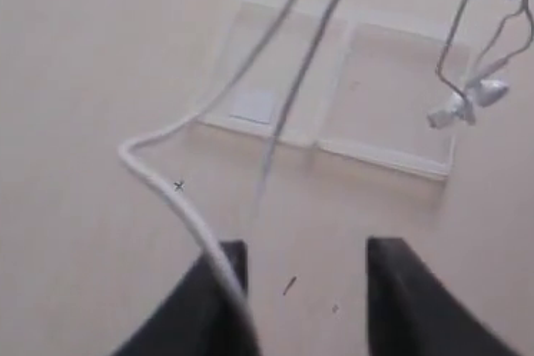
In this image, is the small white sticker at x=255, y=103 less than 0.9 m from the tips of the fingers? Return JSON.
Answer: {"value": true}
